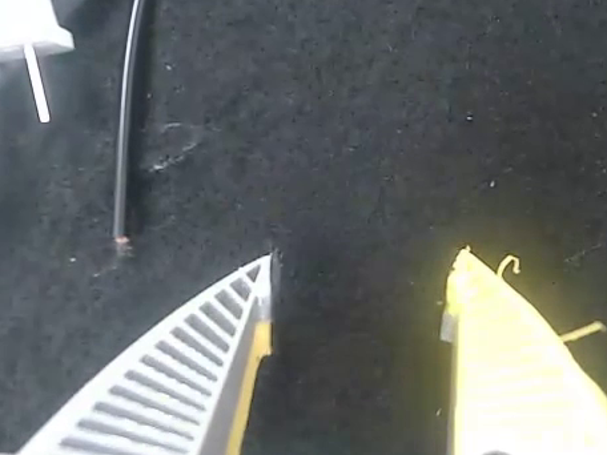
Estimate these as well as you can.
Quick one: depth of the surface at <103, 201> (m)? The depth is 0.14 metres.
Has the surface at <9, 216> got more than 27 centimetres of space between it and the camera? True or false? False.
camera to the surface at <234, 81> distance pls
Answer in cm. The surface at <234, 81> sits about 14 centimetres away.
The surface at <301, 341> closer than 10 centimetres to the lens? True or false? False.
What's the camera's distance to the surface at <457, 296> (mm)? Roughly 114 millimetres from the viewpoint.
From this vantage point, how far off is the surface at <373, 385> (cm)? Looks like 15 centimetres.
